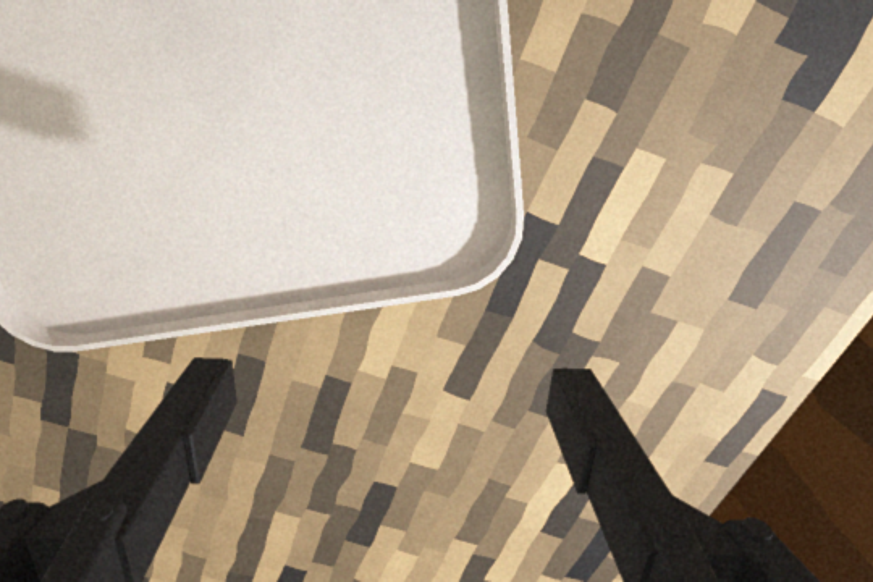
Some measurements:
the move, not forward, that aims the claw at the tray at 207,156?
8.2 cm left, then 4.1 cm up
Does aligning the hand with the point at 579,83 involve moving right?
yes
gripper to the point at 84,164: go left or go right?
left
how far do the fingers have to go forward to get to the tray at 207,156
approx. 11.4 cm
